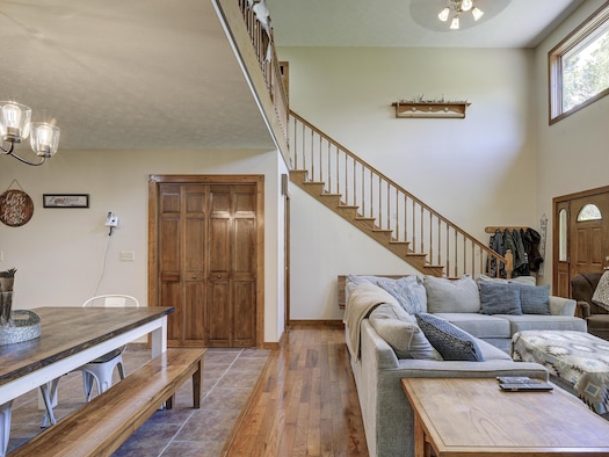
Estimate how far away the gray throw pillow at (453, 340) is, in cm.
203.7
